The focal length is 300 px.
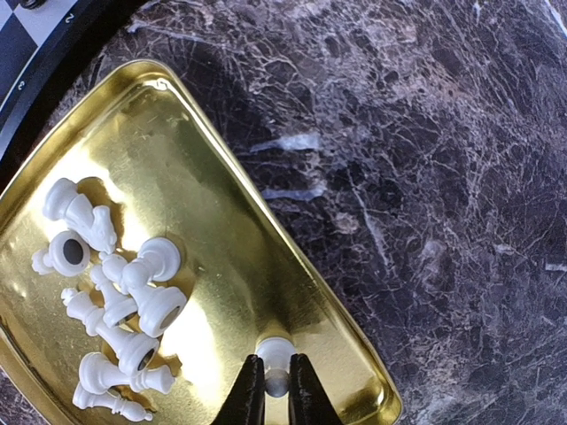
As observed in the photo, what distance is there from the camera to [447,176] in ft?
0.32

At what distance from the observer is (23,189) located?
0.10 m

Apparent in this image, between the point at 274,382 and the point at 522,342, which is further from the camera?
the point at 522,342

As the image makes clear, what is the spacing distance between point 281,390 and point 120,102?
0.11 m

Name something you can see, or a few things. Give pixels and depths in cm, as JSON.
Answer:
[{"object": "gold tray", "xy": [205, 202], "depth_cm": 10.1}]

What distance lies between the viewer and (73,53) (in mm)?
83

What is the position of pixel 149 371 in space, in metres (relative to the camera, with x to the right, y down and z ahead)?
(-0.051, 0.063, 0.103)

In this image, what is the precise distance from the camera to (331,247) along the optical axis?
104mm

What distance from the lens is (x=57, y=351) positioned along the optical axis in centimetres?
11.5

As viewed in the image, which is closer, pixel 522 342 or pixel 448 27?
pixel 448 27

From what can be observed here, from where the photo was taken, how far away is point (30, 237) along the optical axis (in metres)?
0.10

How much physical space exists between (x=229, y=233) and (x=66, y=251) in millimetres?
63

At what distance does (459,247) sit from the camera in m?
0.10

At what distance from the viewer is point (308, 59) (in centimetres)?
9.4

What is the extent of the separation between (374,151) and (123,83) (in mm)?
89

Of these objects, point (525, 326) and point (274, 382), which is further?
point (525, 326)

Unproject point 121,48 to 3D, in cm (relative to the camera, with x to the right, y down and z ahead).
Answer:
(-5.8, -6.3, 9.4)

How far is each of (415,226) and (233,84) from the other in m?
0.08
